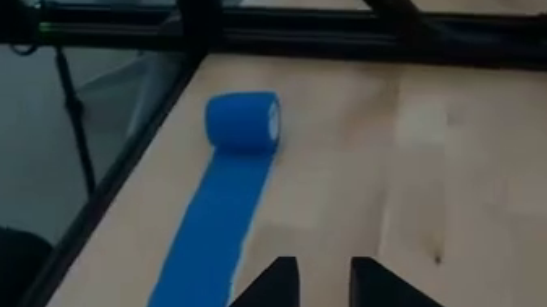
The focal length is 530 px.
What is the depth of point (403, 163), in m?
0.41
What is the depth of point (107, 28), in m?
0.61
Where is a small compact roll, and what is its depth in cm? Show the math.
Position in the image: (242, 122)
Endpoints: (205, 123), (278, 123)
Span in the image = 278 - 205 = 73 px
True span ≈ 5.8 cm
Distance = focal length * true span / span in the image = 530 * 5.8 / 73 = 42.1 cm
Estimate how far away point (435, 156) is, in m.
0.41
